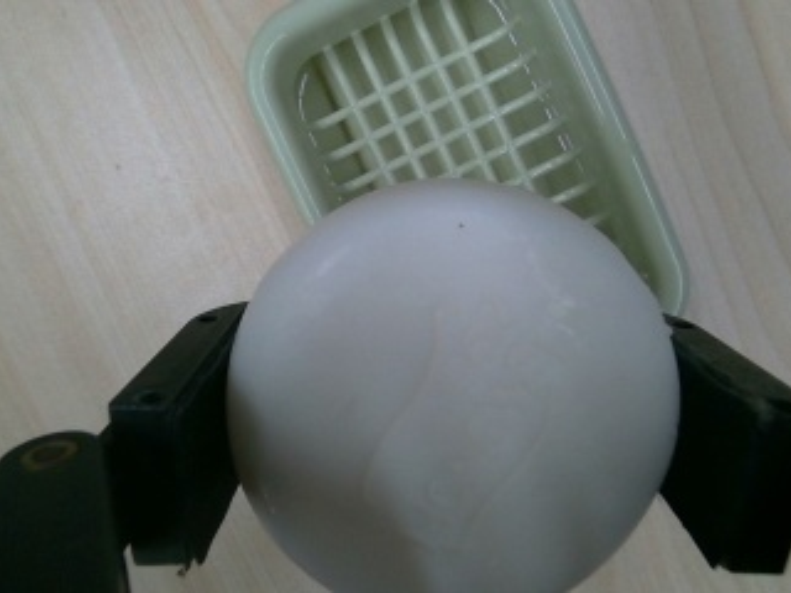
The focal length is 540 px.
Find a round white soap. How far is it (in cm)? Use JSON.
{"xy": [453, 394], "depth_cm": 6.8}
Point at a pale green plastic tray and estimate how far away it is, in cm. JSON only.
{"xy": [411, 90], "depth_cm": 15.4}
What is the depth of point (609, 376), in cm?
7.0
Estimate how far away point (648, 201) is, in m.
0.14
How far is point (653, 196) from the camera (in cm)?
14.2
